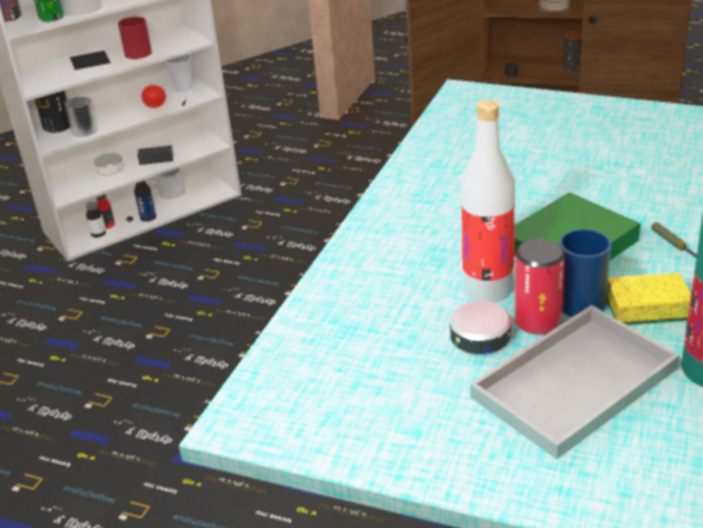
is the camera less than 0.8 m away from pixel (486, 130)
A) No
B) Yes
=> A
What is the direct line distance between the tray at (574, 379) and the can at (480, 328)?
A) 0.07 m
B) 0.03 m
C) 0.14 m
D) 0.31 m
=> C
How far does pixel (625, 282) lie from the point of view of this shot?
A) 0.87 m
B) 1.39 m
=> B
Not the pixel distance, the real one: how far is the mug at (585, 271) from pixel (677, 357)?
A) 0.10 m
B) 0.17 m
=> B
Has the mug at (585, 271) got more than 0.54 m of space between it and the camera?
A) No
B) Yes
=> B
What distance separates the can at (480, 328) from the camera?
A) 3.71 m
B) 1.33 m
C) 2.22 m
=> B
So which is further, pixel (356, 303) or pixel (465, 148)?
A) pixel (356, 303)
B) pixel (465, 148)
=> B
